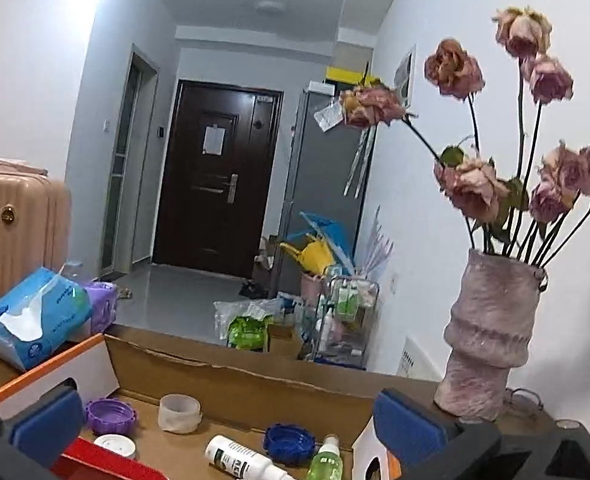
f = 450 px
(1) Quick sanity check: the point at (134,314) more than 6 metres out from the camera?
Solution: No.
(2) How far does the blue cap near (290,443) lie from the point of view of this shot? Use metres.
Solution: Approximately 0.42 metres.
(3) Say the depth of the point at (148,108). Use metres.
Solution: 4.10 metres, roughly.
(4) which is nearer, the point at (125,220) or the green spray bottle near (325,472)
Solution: The green spray bottle near (325,472), I think.
(5) Find the depth of the point at (223,206). Use metres.
Solution: That's 4.87 metres.
(6) Please compute the straight-line distance between the green spray bottle near (325,472) and the blue cap near (290,443). Use metres.
Solution: Somewhere around 0.07 metres.
(7) I need to know if the point at (104,386) is closer than 0.2 metres to the camera.
Solution: No.
